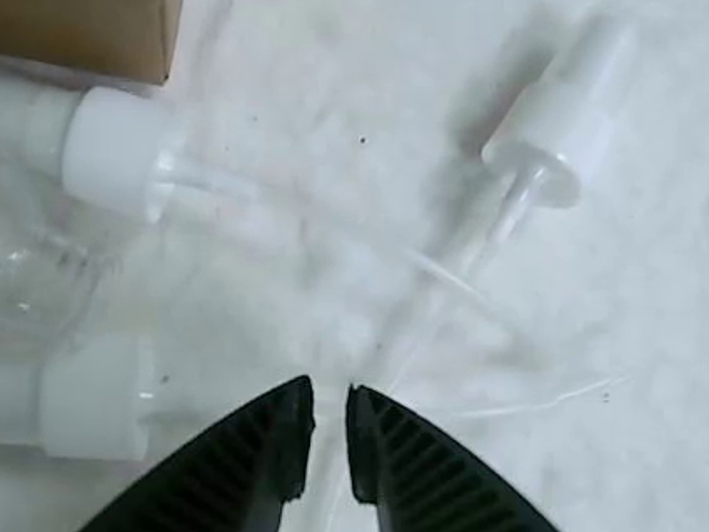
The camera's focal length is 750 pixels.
Euclidean distance the surface at (x=371, y=357) to the surface at (x=214, y=137):
5.6cm.
d(the surface at (x=701, y=229), the surface at (x=296, y=80)):
10.1cm.
lens-to-surface at (x=296, y=80) distance:
16.8cm.
point-to-point distance the surface at (x=527, y=200)–the surface at (x=604, y=282):
3.1cm.
depth of the surface at (x=527, y=200):
15.8cm.
the surface at (x=214, y=137) z-depth:
15.5cm.
the surface at (x=160, y=85) depth from viewpoint:
15.3cm.
